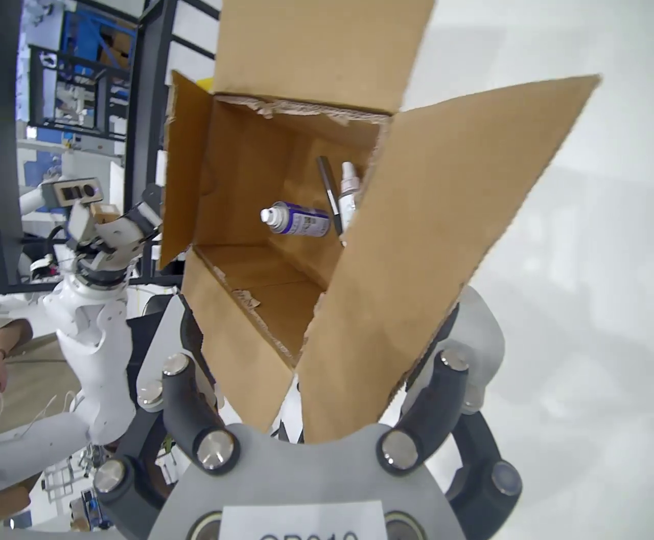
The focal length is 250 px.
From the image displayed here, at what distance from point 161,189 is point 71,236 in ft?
0.40

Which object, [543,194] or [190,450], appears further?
[543,194]

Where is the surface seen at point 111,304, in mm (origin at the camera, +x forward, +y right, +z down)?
(398, -334, 57)

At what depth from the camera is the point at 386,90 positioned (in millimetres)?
159

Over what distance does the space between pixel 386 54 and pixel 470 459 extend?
215 millimetres

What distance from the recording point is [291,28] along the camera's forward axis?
0.691 feet

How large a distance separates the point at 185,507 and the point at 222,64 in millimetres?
409

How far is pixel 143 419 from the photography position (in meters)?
0.07

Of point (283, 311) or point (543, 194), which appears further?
point (283, 311)

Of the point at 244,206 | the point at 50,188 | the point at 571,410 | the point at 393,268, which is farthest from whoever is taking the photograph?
the point at 244,206

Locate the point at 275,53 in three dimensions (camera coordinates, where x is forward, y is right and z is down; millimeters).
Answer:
(229, -40, -208)

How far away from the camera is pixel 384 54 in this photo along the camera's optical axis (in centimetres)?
15.6

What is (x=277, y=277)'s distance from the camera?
0.41 meters

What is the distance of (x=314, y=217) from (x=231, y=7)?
10.84 inches

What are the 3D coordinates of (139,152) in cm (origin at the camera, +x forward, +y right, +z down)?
(69.6, -51.1, -33.6)

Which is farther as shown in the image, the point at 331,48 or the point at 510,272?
the point at 510,272

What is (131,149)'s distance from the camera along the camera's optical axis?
31.29 inches

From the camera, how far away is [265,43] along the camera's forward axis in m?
0.24

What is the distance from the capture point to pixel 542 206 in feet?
0.73

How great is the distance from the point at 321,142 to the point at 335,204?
4.65 inches

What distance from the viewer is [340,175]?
1.245ft

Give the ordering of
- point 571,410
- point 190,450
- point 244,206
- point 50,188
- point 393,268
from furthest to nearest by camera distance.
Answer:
point 244,206 > point 50,188 > point 571,410 > point 393,268 > point 190,450

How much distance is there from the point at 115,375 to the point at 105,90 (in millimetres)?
1378
